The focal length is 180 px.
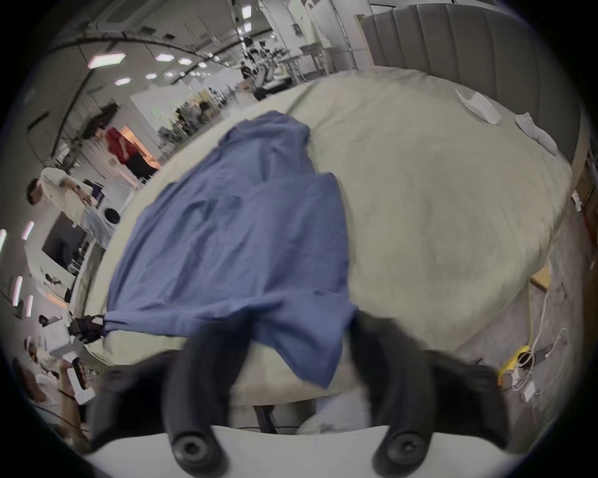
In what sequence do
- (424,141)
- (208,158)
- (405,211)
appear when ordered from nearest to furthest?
(405,211) → (424,141) → (208,158)

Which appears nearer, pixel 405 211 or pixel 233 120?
pixel 405 211

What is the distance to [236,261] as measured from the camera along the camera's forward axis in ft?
0.56

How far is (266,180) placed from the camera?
0.771 feet

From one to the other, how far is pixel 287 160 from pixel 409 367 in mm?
256

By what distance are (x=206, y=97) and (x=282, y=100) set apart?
719.6cm

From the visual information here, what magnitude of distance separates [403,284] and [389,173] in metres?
0.12

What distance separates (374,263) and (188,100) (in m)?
7.93

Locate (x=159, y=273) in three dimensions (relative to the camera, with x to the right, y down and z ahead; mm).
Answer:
(-205, 51, 207)

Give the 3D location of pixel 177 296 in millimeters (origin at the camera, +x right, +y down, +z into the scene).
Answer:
(-144, 68, 173)

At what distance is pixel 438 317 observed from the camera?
0.08 metres

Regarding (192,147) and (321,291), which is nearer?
(321,291)

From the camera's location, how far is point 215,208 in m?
0.24

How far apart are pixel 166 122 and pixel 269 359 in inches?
310.96

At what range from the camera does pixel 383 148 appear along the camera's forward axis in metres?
0.20

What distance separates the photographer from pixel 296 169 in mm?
221

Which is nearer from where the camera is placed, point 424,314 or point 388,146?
point 424,314

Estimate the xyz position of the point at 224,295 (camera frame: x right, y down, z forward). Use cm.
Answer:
(-7.1, 5.3, 15.3)

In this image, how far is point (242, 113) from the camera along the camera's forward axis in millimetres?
706

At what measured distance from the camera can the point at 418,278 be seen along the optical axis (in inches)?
4.11

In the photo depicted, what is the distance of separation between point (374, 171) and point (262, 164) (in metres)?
0.17

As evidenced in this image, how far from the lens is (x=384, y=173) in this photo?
17.1 centimetres

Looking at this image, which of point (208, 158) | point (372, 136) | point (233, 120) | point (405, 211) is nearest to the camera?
point (405, 211)
